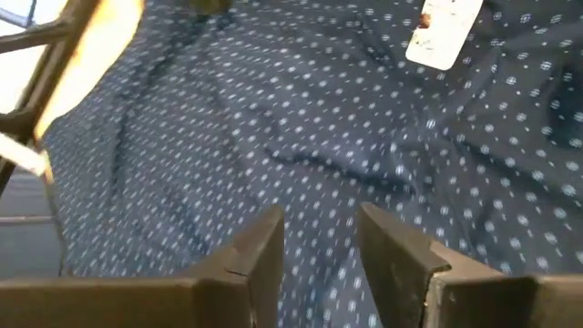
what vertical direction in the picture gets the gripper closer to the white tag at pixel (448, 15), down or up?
up
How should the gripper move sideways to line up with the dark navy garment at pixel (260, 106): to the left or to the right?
left
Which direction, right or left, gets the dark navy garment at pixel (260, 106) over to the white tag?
right
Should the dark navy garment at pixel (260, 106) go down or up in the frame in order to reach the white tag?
up
